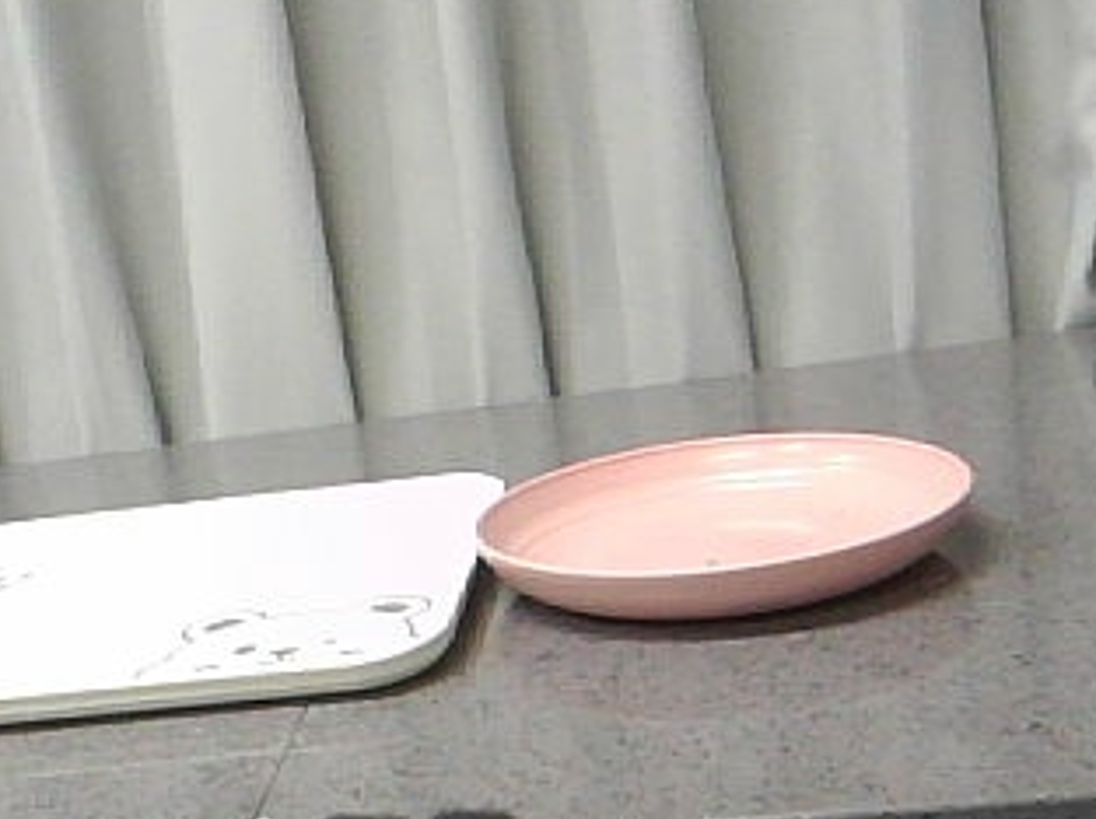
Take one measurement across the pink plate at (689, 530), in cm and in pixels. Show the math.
True span ≈ 18.7 cm
Opposite edges: (485, 553), (968, 499)
Span in the image = √((968 - 485)² + (553 - 499)²) = 486 px
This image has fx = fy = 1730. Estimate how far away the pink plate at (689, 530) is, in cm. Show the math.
Distance = focal length × true span / span in the image = 1730 × 18.7 / 486 = 66.6 cm
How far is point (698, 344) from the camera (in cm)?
107.9
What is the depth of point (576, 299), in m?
1.09
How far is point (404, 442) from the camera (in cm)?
102.4
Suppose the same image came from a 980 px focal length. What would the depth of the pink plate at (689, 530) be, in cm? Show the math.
Distance = focal length × true span / span in the image = 980 × 18.7 / 486 = 37.7 cm
